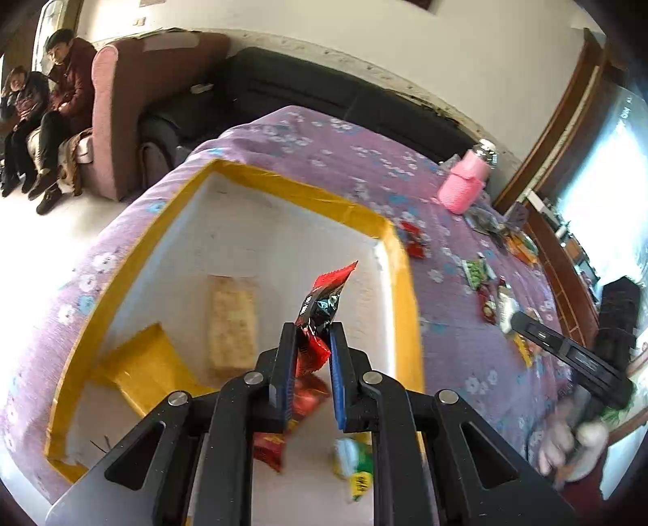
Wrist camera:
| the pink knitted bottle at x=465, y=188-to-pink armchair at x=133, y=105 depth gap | 12.8 inches |
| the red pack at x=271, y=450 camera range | 4.5 inches |
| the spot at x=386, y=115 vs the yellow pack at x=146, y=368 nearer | the yellow pack at x=146, y=368 |
